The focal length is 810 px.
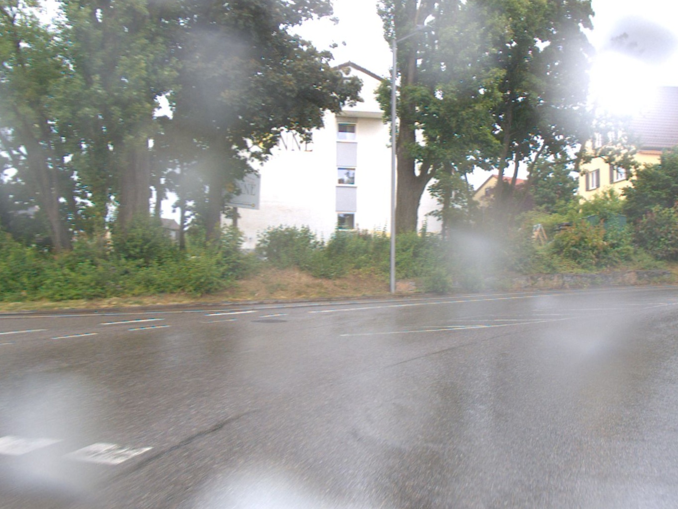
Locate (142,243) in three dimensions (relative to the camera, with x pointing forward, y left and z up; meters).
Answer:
(23.14, 5.56, 0.31)

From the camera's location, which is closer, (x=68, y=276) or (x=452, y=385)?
(x=452, y=385)

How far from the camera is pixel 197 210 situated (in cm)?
2651

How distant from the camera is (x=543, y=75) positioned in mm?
37735

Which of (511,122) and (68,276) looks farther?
(511,122)

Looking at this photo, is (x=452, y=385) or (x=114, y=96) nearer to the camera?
(x=452, y=385)

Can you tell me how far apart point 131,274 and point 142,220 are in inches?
68.7

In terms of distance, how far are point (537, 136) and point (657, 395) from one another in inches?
1254

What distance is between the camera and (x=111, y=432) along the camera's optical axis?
6.63 metres

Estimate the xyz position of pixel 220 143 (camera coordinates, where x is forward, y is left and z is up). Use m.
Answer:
(26.85, 3.92, 3.49)

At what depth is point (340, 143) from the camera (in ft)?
167

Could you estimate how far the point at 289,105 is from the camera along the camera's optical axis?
81.6ft

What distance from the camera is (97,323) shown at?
16781mm

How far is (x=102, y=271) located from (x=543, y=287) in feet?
51.9

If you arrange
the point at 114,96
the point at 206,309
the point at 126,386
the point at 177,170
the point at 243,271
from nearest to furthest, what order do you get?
the point at 126,386, the point at 206,309, the point at 114,96, the point at 243,271, the point at 177,170

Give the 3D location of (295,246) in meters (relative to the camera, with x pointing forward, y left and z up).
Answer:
(27.28, 1.48, 0.28)

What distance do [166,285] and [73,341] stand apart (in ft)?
30.7

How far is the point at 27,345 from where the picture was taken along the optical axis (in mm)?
12722

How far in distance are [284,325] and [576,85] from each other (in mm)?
23499

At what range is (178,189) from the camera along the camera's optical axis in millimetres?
31438

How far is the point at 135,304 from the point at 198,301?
1613 mm

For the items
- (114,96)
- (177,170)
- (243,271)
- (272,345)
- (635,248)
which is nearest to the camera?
(272,345)

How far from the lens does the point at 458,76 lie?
94.4 ft
